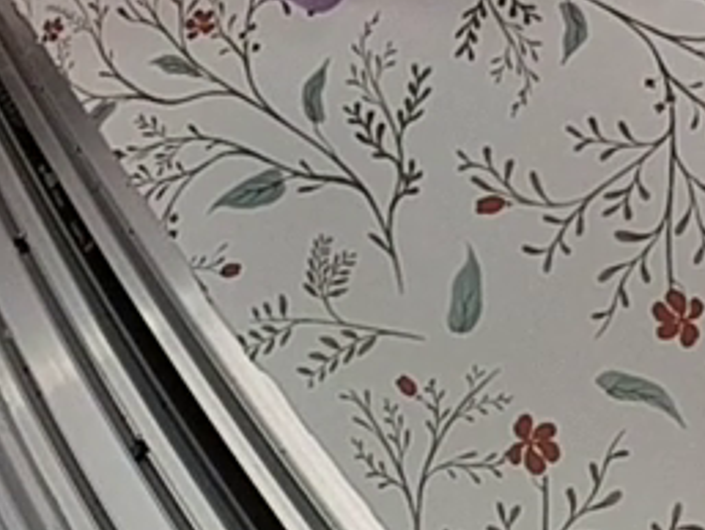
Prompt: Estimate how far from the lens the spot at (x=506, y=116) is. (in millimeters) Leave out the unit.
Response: 338

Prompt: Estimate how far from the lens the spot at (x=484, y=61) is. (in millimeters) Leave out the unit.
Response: 349

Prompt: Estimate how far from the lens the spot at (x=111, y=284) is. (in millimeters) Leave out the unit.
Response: 391

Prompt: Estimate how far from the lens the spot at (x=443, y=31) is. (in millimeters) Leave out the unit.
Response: 359

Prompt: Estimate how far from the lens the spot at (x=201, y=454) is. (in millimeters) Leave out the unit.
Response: 352

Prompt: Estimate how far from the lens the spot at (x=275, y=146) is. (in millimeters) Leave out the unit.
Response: 373

